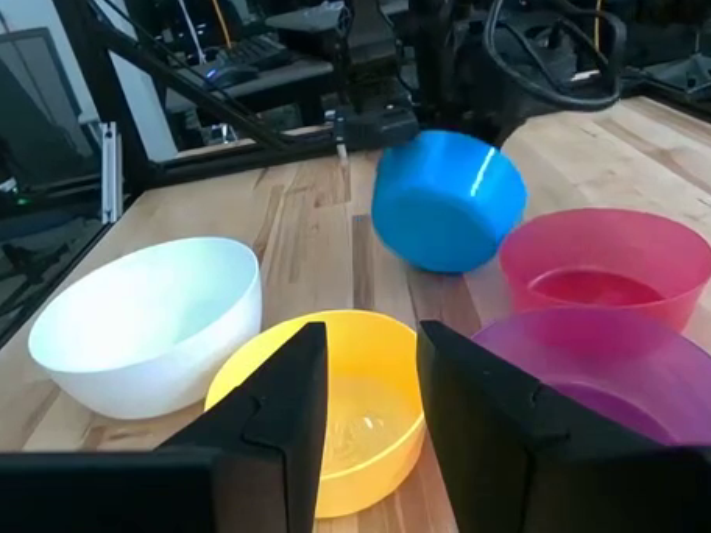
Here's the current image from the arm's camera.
From where the picture was taken, the blue bowl at (451, 187) is about 34.3 cm away.
In this image, the depth of the white bowl at (139, 331) is roughly 39.7 cm.
The estimated width of the blue bowl at (451, 187) is 10.5 cm.
The physical width of the white bowl at (139, 331) comes out to 13.3 cm.
